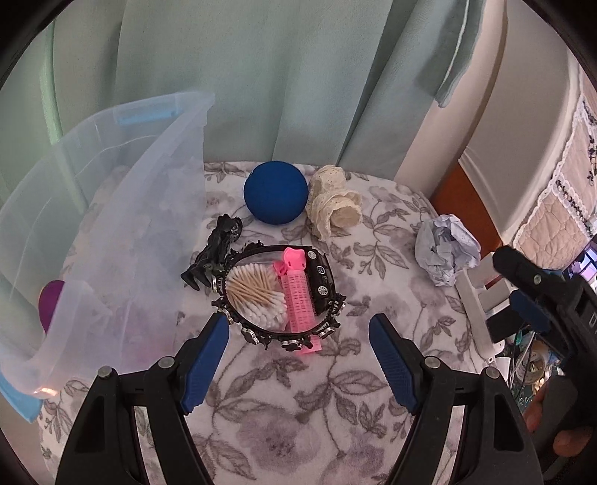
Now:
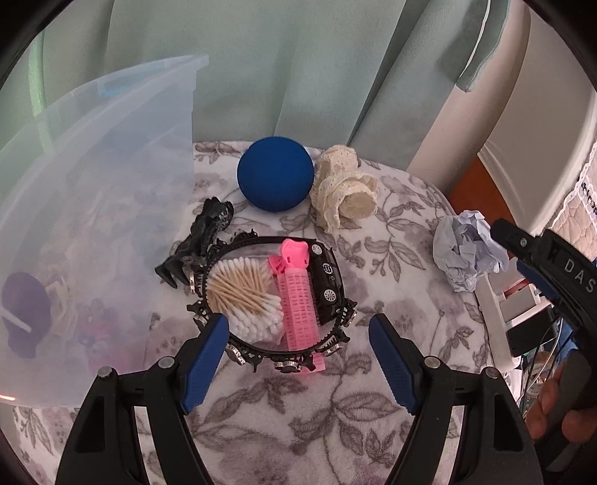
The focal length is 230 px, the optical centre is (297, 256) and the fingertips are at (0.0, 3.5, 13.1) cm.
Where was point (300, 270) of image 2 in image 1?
[299, 272]
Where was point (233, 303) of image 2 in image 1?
[246, 299]
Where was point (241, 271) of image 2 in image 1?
[252, 274]
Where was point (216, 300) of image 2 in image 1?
[233, 298]
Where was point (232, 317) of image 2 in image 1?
[246, 310]
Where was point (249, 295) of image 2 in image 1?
[259, 292]
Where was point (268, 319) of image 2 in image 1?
[275, 310]
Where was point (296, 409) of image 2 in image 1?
[299, 383]
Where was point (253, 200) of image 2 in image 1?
[258, 215]
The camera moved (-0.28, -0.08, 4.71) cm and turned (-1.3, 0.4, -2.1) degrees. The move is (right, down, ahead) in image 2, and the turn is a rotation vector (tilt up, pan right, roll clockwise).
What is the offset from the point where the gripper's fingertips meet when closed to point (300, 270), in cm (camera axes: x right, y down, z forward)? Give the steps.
In image 1: (299, 272)
Lens distortion: small
With the camera's turn undone = (299, 272) rotated by (1.3, -0.4, 2.1) degrees = (297, 267)
Parallax in x = 297 - 300 = -3 px, too small to triangulate
Depth ≈ 18.0 cm
Right of the camera = (x - centre x) * depth / focal length = (300 - 297) * 18.0 / 230 = 0.2 cm
Down from the camera = (y - centre y) * depth / focal length = (270 - 256) * 18.0 / 230 = 1.1 cm
Offset = (right, down, depth) - fingertips = (0.2, 1.1, 18.0) - (0.0, 3.5, 13.1) = (0.2, -2.4, 4.9) cm
Would the fingertips close on that exact spot? no
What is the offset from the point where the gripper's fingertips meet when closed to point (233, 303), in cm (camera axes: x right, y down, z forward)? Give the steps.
In image 1: (246, 299)
Lens distortion: small
With the camera's turn undone = (246, 299) rotated by (1.3, -0.4, 2.1) degrees = (243, 292)
Parallax in y = 292 - 303 = -11 px
Pixels from centre = 292 - 256 = 36 px
Depth = (focal length * move down - pixels from centre * move ahead) / parallax = (230 * (-0.08) - 36 * 4.71) / (-11) = (-18.4 - 169.56) / (-11) = -187.96 / (-11) = 17.1 cm
Right of the camera ≈ -5.0 cm
Down from the camera ≈ 3.6 cm
Offset = (right, down, depth) - fingertips = (-5.0, 3.6, 17.1) - (0.0, 3.5, 13.1) = (-5.0, 0.1, 4.0) cm
Would the fingertips close on that exact spot? no
